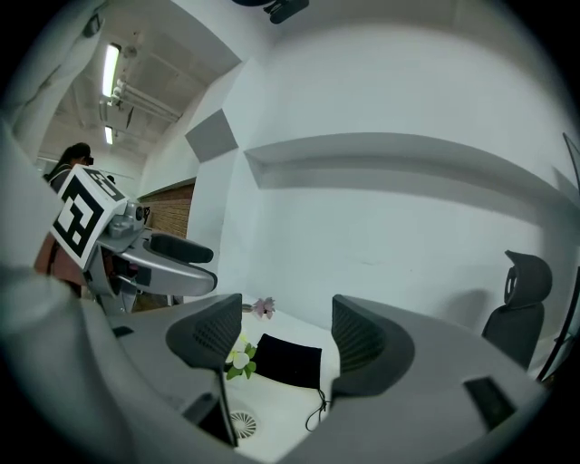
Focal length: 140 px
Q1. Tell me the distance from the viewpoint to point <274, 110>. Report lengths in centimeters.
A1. 54.1 centimeters.

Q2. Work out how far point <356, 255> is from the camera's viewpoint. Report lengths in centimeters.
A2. Maybe 49.6 centimeters.

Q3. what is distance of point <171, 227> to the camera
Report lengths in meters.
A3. I'd say 1.363 meters.

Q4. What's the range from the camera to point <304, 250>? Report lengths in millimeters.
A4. About 594 millimeters from the camera.

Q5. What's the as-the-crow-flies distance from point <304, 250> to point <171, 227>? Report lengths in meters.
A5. Estimated: 1.699 meters.

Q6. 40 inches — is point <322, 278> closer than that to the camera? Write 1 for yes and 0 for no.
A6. 1

